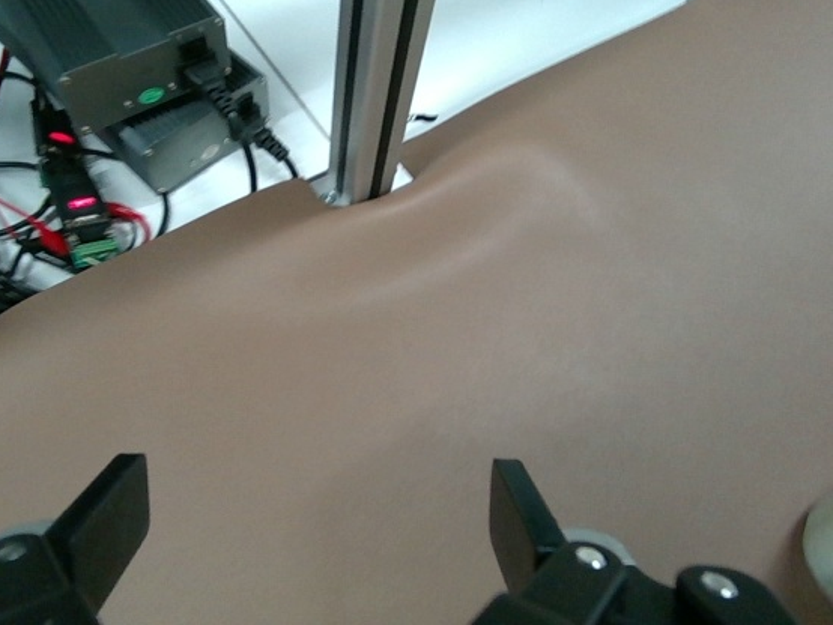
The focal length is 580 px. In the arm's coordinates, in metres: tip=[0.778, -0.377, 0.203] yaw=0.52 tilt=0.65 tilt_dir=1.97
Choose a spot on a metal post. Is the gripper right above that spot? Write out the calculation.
Metal post: pixel (379, 53)
Going straight down, the gripper lands at: (310, 563)
Gap right in the image ~ 0.029 m
Gap up in the image ~ 0.239 m
Image right, in the arm's axes = (cos(yaw), sin(yaw)) = (cos(0.52), sin(0.52)) = (0.868, 0.497)
Image up, in the arm's axes = (-sin(yaw), cos(yaw)) = (-0.497, 0.868)
Move = gap right * image right + gap up * image up = 0.029 * (0.868, 0.497) + 0.239 * (-0.497, 0.868) = (-0.094, 0.222) m
Goal = tip + move = (0.778, -0.377) + (-0.094, 0.222) = (0.684, -0.155) m
Length of the move = sqrt((-0.094)**2 + 0.222**2) = 0.241 m
Lined up (within 0.02 m)? 0.241 >= 0.02, so no
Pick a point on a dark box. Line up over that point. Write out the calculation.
Dark box: pixel (96, 9)
Going straight down, the gripper lands at: (310, 563)
Gap right in the image ~ -0.159 m
Gap up in the image ~ 0.331 m
Image right, in the arm's axes = (cos(yaw), sin(yaw)) = (cos(0.52), sin(0.52)) = (0.868, 0.497)
Image up, in the arm's axes = (-sin(yaw), cos(yaw)) = (-0.497, 0.868)
Move = gap right * image right + gap up * image up = -0.159 * (0.868, 0.497) + 0.331 * (-0.497, 0.868) = (-0.303, 0.208) m
Goal = tip + move = (0.778, -0.377) + (-0.303, 0.208) = (0.475, -0.169) m
Length of the move = sqrt((-0.303)**2 + 0.208**2) = 0.368 m
Lined up before the move (within 0.02 m)? 0.368 >= 0.02, so no
